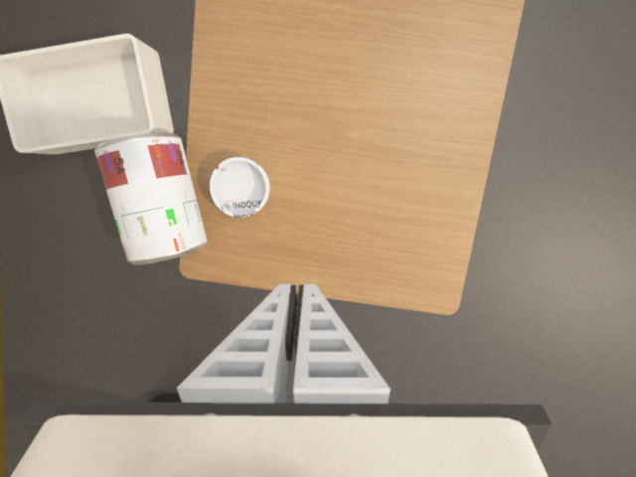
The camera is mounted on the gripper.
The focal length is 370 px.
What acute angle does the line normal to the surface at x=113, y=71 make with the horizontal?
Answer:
90 degrees
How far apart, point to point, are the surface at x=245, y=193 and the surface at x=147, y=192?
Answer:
10 centimetres
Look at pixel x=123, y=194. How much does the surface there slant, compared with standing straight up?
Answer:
78 degrees
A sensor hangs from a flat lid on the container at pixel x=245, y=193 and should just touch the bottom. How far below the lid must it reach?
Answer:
2 centimetres
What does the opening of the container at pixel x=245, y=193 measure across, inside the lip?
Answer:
5 centimetres
